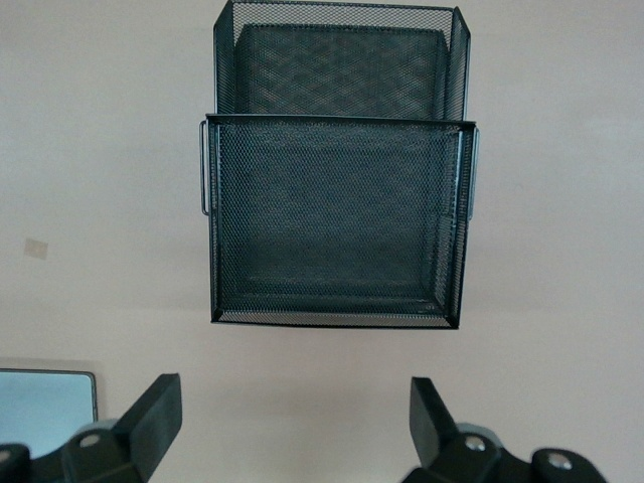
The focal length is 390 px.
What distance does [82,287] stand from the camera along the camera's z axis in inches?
21.08

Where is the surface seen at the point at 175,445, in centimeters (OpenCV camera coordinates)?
(-22.2, 30.1, 57.4)

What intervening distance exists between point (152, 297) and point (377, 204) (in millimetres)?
335

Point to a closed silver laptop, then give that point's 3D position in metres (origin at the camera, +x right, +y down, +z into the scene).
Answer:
(45,407), at (-0.406, 0.239, 0.562)

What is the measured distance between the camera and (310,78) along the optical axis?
1.614 feet

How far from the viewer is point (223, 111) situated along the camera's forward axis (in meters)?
0.398

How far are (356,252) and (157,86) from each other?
1.099 feet

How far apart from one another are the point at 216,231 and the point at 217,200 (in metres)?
0.031

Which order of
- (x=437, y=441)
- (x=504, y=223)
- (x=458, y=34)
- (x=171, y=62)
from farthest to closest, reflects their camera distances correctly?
(x=504, y=223)
(x=171, y=62)
(x=458, y=34)
(x=437, y=441)

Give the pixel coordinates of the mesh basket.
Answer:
[336, 221]

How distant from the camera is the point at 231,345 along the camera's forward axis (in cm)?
55.0

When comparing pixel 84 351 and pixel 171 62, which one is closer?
pixel 171 62

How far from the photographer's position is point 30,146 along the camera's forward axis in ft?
1.656

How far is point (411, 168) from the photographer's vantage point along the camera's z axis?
508 mm

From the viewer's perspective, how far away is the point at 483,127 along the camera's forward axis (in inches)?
19.86

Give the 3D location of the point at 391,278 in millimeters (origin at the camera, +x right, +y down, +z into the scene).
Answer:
(92, 48, 532)

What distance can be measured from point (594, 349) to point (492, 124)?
0.354 meters

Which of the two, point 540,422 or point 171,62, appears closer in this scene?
point 171,62

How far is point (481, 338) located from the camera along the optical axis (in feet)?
1.804
